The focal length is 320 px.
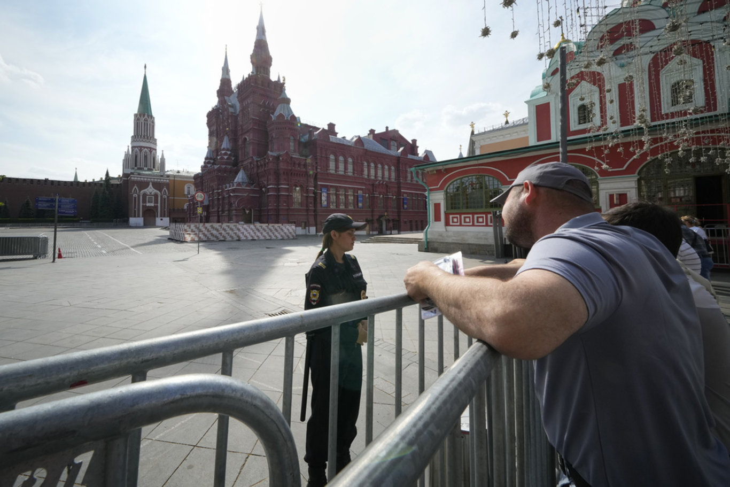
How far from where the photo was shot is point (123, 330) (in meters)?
4.51

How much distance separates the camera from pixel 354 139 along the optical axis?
41.4 metres

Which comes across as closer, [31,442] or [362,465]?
[31,442]

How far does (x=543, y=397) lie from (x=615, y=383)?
278 mm

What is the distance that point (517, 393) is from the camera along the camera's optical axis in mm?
1409

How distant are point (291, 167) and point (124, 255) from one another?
2132 centimetres

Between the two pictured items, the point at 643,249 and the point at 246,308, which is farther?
the point at 246,308

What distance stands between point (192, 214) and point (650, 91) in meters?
52.8

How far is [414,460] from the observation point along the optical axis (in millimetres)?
653

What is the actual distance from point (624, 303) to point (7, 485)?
1.38 meters

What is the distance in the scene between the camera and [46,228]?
1783 inches

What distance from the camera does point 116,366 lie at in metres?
0.74

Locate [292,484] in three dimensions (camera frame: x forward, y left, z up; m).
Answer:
(0.73, 0.17, -0.55)

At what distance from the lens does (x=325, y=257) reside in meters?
2.62

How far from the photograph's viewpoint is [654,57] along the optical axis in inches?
559

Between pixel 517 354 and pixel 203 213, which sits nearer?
pixel 517 354

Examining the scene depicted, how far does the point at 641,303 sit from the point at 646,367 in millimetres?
215

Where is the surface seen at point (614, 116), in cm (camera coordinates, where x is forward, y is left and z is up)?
(1443, -1124, 573)

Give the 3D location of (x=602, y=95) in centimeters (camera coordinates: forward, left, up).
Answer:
(1459, -1082, 675)

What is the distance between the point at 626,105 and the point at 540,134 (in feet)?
14.8

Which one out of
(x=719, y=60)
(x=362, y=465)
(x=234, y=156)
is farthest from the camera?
(x=234, y=156)

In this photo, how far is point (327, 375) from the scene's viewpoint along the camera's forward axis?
2215mm

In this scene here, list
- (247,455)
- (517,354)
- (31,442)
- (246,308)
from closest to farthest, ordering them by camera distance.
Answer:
(31,442) < (517,354) < (247,455) < (246,308)
